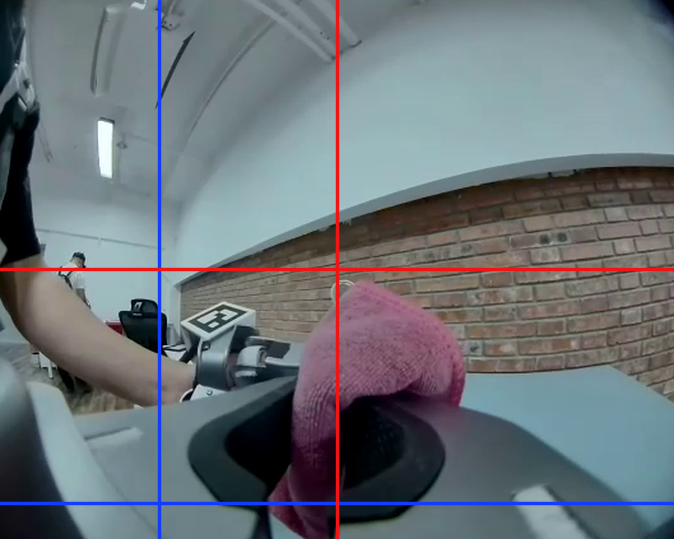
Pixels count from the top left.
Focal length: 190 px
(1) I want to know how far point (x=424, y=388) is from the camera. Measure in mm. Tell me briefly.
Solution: Around 74 millimetres.
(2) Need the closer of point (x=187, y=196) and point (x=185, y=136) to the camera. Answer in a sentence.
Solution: Point (x=185, y=136) is nearer.
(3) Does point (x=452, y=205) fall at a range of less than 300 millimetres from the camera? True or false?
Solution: false
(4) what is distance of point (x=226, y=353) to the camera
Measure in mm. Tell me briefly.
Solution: Close to 125 millimetres.
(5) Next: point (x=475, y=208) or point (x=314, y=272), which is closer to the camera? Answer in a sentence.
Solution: Point (x=475, y=208) is closest.
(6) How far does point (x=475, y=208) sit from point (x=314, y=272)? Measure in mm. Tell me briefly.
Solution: ~803 millimetres
